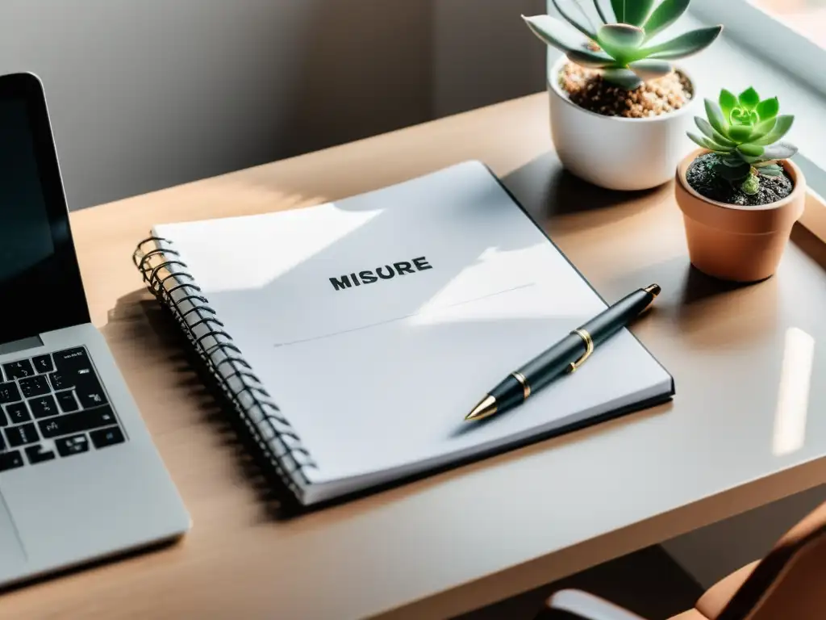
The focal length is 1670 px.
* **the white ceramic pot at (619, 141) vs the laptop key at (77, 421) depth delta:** 142mm
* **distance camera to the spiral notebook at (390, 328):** 914mm
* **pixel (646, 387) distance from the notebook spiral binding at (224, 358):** 221mm
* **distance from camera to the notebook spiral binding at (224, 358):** 880mm
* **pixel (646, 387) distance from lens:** 868mm
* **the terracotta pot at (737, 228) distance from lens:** 928mm
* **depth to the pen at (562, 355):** 878mm
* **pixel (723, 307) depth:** 942mm
